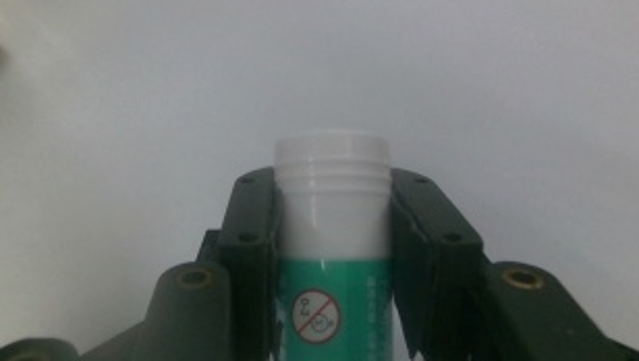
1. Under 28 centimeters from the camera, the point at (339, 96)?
Yes.
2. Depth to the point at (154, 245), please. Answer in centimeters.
Looks like 15.7 centimeters.
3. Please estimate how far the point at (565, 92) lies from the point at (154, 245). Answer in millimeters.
I'd say 183 millimeters.
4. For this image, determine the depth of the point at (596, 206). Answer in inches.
It's about 7.0 inches away.
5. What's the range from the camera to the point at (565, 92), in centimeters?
Maybe 20.3 centimeters.
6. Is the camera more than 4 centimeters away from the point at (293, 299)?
Yes.
